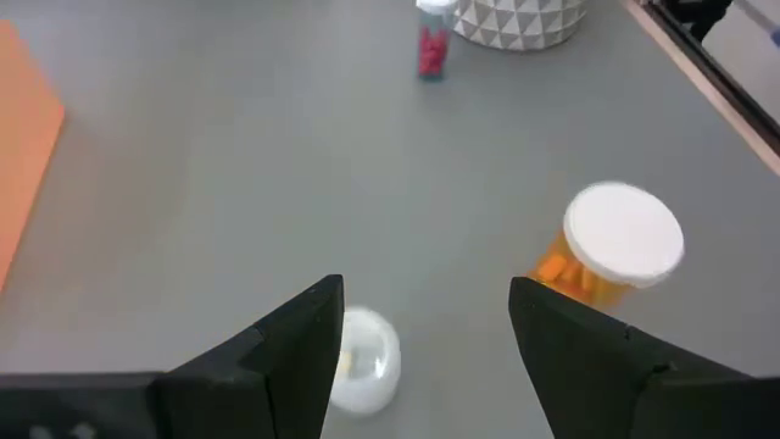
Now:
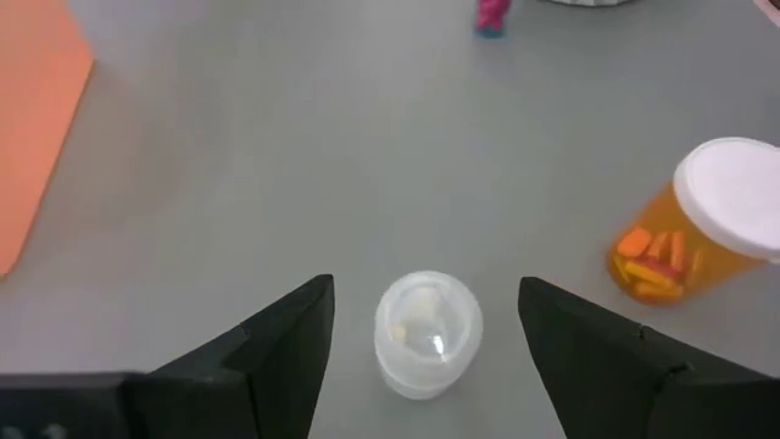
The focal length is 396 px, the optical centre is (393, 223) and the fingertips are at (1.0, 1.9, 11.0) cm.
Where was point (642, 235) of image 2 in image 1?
[559, 261]
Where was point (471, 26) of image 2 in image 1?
[415, 71]
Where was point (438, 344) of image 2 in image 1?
[377, 364]
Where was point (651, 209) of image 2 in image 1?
[558, 241]
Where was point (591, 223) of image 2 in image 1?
[519, 249]
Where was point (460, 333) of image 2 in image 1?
[384, 356]
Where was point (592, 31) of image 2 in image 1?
[523, 74]
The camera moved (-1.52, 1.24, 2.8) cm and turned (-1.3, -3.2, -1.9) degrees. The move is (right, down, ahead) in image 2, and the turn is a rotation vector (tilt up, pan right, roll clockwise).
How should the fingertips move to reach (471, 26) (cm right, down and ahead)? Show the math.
Match in image 1: (415, 71)
Lens distortion: small
With the camera's turn undone = (415, 71) rotated by (1.3, 3.2, 1.9) degrees = (443, 61)
Disparity in y = 61 - 26 = 35 px
Pixels from centre = 61 - 223 = -162 px
Depth = (focal length * move down - pixels from centre * move ahead) / disparity = (396 * 1.24 - (-162) * 2.8) / 35 = (491.04 - (-453.6)) / 35 = 944.64 / 35 = 27.0 cm
Right of the camera ≈ 5.3 cm
Down from the camera ≈ -13.6 cm
From the fingertips = (right, down, depth) - fingertips = (5.3, -13.6, 27.0) - (1.0, 1.9, 11.0) = (4.3, -15.5, 16.0) cm
Would closing now pinch that exact spot? no
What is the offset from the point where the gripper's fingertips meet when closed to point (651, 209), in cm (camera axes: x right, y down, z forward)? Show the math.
Match in image 1: (558, 241)
Lens distortion: small
With the camera's turn undone = (558, 241) rotated by (1.3, 3.2, 1.9) degrees = (584, 238)
Disparity in x = 584 - 651 = -67 px
Pixels from centre = 584 - 393 = 191 px
Depth = (focal length * move right - pixels from centre * move ahead) / disparity = (396 * (-1.52) - 191 * 2.8) / (-67) = (-601.92 - 534.8) / (-67) = -1136.72 / (-67) = 17.0 cm
Right of the camera = (x - centre x) * depth / focal length = (651 - 393) * 17.0 / 396 = 11.1 cm
Down from the camera = (y - centre y) * depth / focal length = (209 - 223) * 17.0 / 396 = -0.6 cm
From the fingertips = (right, down, depth) - fingertips = (11.1, -0.6, 17.0) - (1.0, 1.9, 11.0) = (10.1, -2.5, 6.0) cm
Would closing now pinch that exact spot? no
